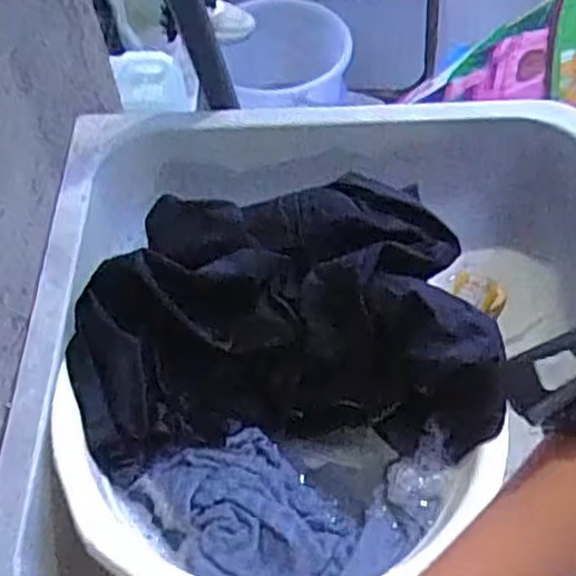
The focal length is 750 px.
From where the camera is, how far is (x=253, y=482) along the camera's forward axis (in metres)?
0.621

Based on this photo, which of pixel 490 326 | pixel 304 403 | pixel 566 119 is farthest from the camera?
pixel 566 119

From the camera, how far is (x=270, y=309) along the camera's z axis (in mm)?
641

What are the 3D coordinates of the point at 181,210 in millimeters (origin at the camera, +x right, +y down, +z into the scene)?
(-94, -68, 672)

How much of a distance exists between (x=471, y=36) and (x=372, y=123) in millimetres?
2164

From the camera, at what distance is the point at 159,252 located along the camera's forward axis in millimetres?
664

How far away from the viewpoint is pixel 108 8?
140.0cm

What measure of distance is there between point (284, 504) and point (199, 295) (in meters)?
0.190

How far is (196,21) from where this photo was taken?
0.798 metres

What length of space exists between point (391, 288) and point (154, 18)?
3.129ft

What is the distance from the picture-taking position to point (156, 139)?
0.796m

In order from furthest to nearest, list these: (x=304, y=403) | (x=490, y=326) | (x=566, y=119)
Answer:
(x=566, y=119) > (x=304, y=403) > (x=490, y=326)

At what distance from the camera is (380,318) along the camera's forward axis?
0.614 meters

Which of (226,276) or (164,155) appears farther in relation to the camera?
(164,155)

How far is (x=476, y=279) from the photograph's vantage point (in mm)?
846

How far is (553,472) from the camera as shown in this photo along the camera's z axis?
36.1cm

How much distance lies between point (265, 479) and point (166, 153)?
1.219 ft

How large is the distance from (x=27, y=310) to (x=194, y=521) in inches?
9.19

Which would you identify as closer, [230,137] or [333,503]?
[333,503]

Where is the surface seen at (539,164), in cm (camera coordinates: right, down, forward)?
(26.9, -13.1, 81.0)

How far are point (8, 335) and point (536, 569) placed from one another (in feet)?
1.493

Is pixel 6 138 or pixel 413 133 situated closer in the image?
pixel 6 138

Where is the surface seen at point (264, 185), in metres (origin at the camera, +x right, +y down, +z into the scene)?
(-0.026, -0.113, 0.842)
